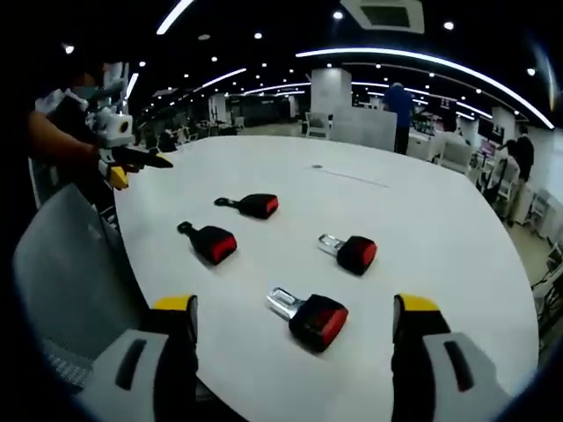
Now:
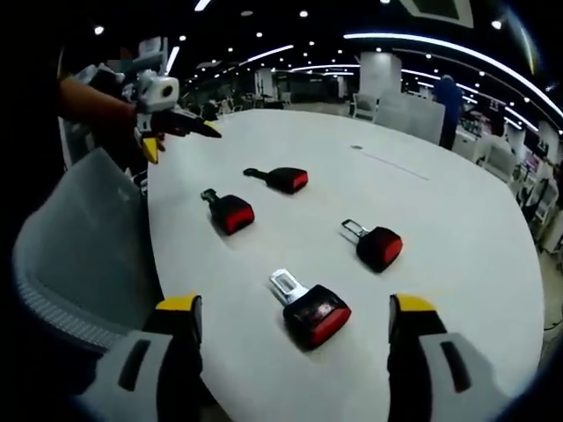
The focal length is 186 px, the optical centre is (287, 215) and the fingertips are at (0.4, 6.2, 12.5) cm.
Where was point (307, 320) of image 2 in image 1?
[314, 325]
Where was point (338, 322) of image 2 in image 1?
[339, 323]
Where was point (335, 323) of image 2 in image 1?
[337, 324]
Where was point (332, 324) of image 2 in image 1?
[335, 326]
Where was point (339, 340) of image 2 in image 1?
[342, 340]
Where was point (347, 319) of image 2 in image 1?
[345, 320]
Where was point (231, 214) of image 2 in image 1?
[215, 244]
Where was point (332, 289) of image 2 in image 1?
[327, 296]
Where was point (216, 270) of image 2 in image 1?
[212, 298]
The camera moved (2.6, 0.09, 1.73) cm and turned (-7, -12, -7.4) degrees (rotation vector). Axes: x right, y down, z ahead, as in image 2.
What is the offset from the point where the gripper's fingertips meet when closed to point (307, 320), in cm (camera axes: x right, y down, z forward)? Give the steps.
Same point in image 1: (314, 325)
Lens distortion: significant, but it mostly cancels in the depth
Corrected for the turn = (314, 325) rotated by (7, 12, 7.4) degrees = (339, 305)
Parallax in x = 339 - 307 = 32 px
Pixels from centre = 339 - 287 = 52 px
Depth = (focal length * move right - pixels from centre * move ahead) / parallax = (186 * 2.6 - 52 * 1.73) / 32 = (483.6 - 89.96) / 32 = 393.64 / 32 = 12.3 cm
Right of the camera: about 1.5 cm
Down from the camera: about 7.8 cm
Offset = (right, down, depth) - fingertips = (1.5, 7.8, 12.3) - (0.4, 6.2, 12.5) = (1.1, 1.6, -0.2) cm
Would the fingertips close on that exact spot? maybe
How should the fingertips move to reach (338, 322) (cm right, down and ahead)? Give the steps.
Same point in image 1: (339, 323)
Lens distortion: significant, but it mostly cancels in the depth
Corrected for the turn = (339, 323) rotated by (7, 12, 7.4) degrees = (366, 309)
Parallax in x = 366 - 338 = 28 px
Pixels from centre = 366 - 287 = 79 px
Depth = (focal length * move right - pixels from centre * move ahead) / parallax = (186 * 2.6 - 79 * 1.73) / 28 = (483.6 - 136.67) / 28 = 346.93 / 28 = 12.4 cm
Right of the camera: about 3.9 cm
Down from the camera: about 8.3 cm
Offset = (right, down, depth) - fingertips = (3.9, 8.3, 12.4) - (0.4, 6.2, 12.5) = (3.5, 2.1, -0.1) cm
Would the fingertips close on that exact spot? no
